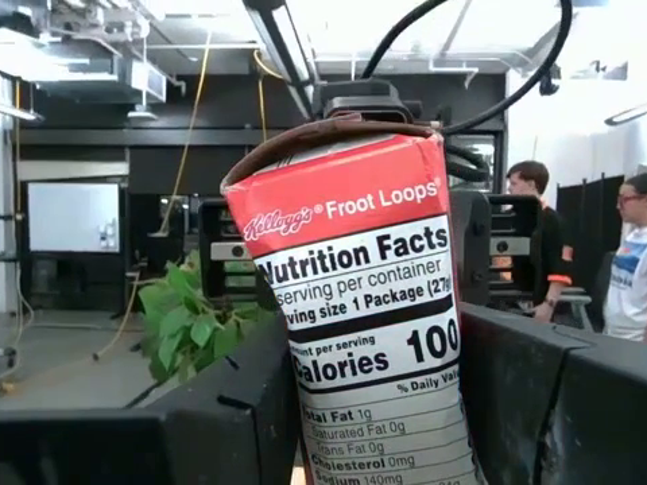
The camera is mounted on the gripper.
distance from camera to the spot at pixel (549,464)? Use m.
Answer:
0.057
From this vantage point, how far off is the spot at pixel (270,437)? Use m.
Answer:
0.063
The spot at pixel (167,423) and the spot at pixel (217,121): which is further from the camera?
Answer:
spot at pixel (217,121)
Say the depth of the spot at pixel (305,274). Use m.
Answer:
0.081
What is the range offset of the spot at pixel (54,384) behind the spot at pixel (434,240)? Use m.
Answer:
2.990
